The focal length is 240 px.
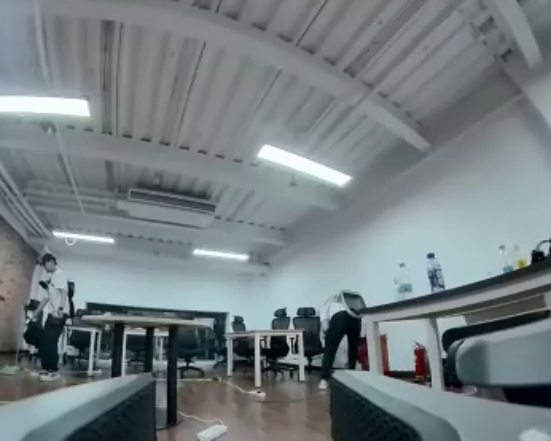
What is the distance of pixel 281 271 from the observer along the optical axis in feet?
17.80

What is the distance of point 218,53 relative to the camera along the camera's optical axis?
204.2 cm

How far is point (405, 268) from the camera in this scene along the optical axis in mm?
1246

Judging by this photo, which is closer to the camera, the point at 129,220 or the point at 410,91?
the point at 410,91

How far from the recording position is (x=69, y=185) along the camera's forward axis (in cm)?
308.1

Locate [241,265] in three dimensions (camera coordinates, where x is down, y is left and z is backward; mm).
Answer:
(1021, 784, -5404)

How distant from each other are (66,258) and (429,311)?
580.8 cm

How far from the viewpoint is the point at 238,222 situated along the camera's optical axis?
16.289ft

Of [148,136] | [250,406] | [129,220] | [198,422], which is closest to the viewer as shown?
[198,422]

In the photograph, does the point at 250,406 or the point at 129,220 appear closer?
the point at 250,406

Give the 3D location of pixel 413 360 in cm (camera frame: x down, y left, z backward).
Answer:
(169.2, -179.3, -253.2)

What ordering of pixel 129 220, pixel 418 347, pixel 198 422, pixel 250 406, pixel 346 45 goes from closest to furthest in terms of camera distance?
pixel 198 422, pixel 250 406, pixel 346 45, pixel 418 347, pixel 129 220

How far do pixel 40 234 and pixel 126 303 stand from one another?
7.527ft

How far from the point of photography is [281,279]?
17.581 feet

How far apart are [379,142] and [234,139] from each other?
1.97 metres

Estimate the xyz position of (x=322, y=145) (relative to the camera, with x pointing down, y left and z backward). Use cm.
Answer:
(-101.1, -63.4, -323.0)

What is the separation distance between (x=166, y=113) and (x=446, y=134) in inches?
130.01

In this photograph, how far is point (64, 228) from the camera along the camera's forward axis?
13.193 ft

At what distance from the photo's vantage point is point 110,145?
250.5 cm

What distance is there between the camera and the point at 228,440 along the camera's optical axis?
1.03 m

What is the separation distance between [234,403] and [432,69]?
3937mm

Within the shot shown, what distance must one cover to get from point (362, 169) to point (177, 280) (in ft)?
13.98

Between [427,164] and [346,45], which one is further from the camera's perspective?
[427,164]
